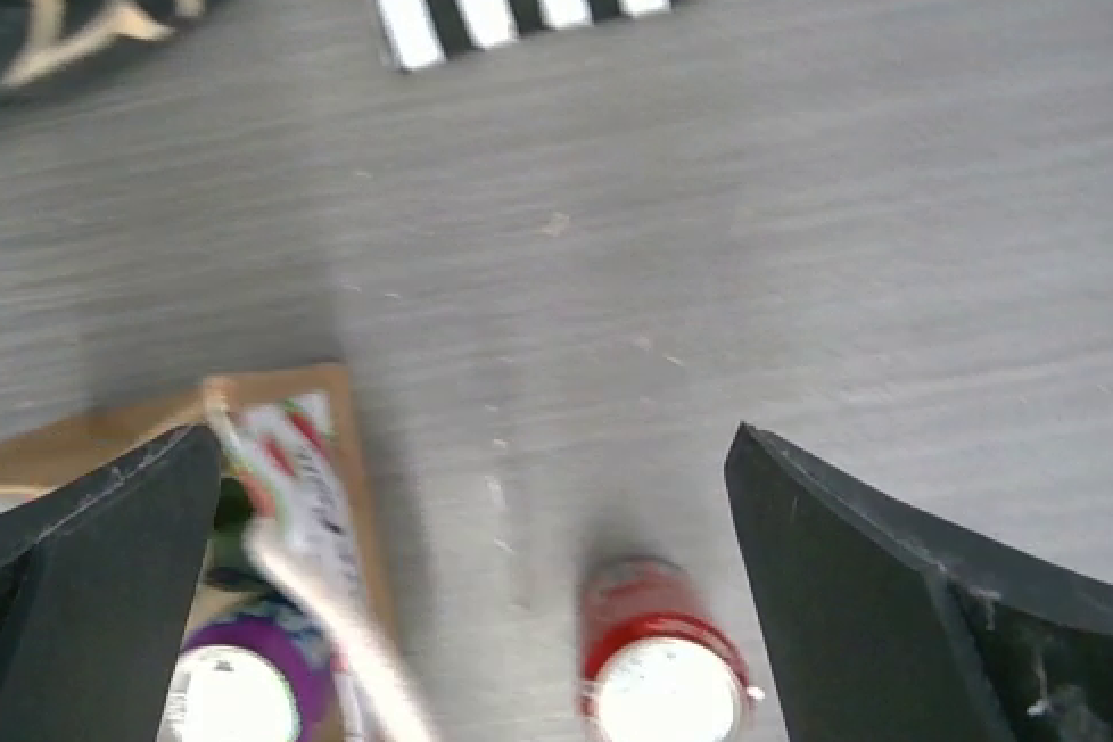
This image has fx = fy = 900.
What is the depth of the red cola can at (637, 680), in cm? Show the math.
Real span ≈ 5.9 cm
Edge pixels: (584, 717), (716, 627)
Span in the image = √((716 − 584)² + (717 − 627)²) = 160 px
Distance = focal length × real span / span in the image = 900 × 5.9 / 160 = 33.2 cm
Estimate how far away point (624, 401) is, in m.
0.44
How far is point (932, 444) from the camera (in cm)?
42.7
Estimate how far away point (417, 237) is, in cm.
45.2
